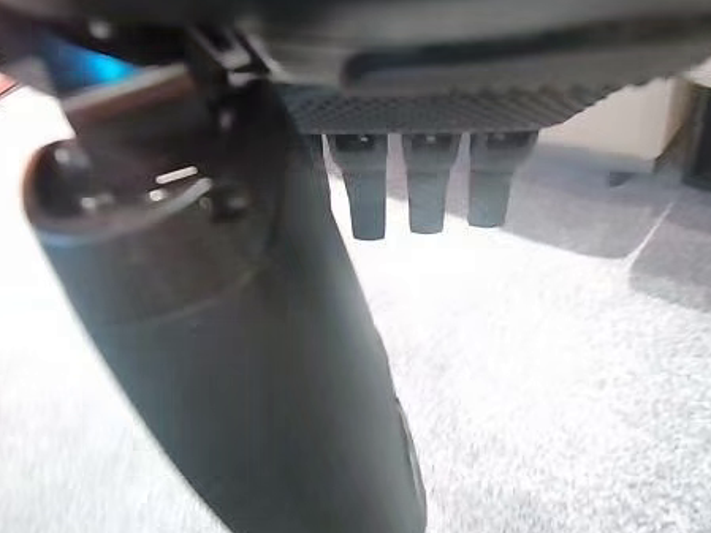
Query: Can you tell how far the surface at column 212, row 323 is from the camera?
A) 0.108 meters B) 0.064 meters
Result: B)
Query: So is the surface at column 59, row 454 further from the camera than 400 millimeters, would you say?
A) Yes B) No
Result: A)
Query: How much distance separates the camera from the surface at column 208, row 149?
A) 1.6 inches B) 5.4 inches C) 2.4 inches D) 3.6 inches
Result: C)
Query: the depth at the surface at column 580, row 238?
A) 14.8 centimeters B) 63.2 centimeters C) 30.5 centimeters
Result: B)
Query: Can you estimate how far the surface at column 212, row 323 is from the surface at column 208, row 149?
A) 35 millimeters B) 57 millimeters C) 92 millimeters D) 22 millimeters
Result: D)
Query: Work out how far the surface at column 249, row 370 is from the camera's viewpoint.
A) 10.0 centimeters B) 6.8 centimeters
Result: B)
